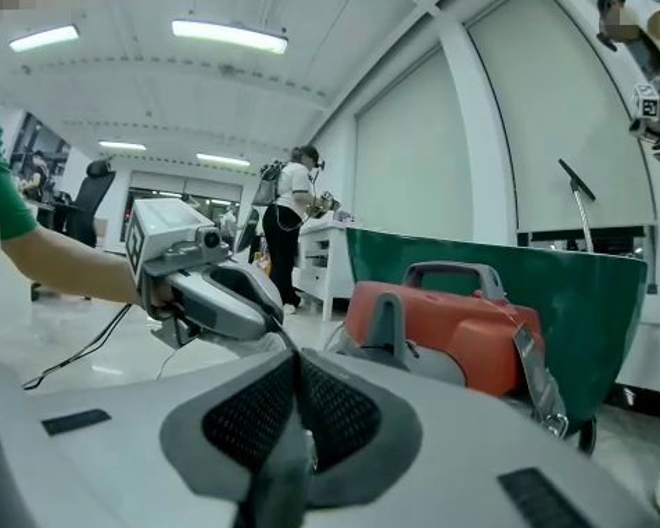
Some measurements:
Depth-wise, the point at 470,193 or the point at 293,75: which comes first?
point at 470,193
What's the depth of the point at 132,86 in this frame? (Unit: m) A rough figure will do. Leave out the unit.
1.7
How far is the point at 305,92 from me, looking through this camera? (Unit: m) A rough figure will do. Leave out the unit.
2.4
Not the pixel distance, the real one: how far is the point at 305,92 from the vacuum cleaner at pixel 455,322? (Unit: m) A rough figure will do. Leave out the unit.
3.3
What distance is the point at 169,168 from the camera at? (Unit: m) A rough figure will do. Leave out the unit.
3.8
